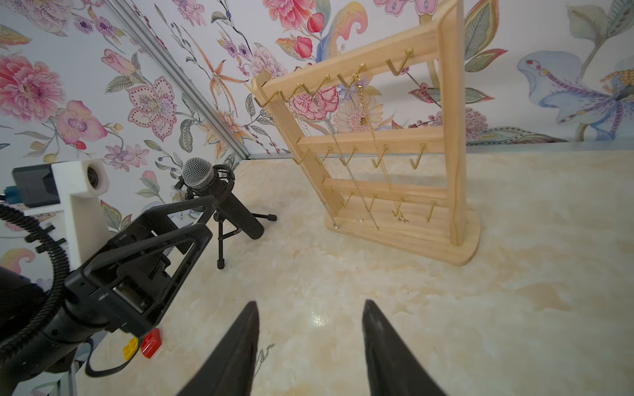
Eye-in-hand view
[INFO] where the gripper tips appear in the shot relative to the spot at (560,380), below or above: above
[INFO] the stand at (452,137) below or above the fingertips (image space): above
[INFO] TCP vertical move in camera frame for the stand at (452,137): up
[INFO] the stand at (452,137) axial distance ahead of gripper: 13.5 centimeters
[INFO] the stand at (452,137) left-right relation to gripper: right
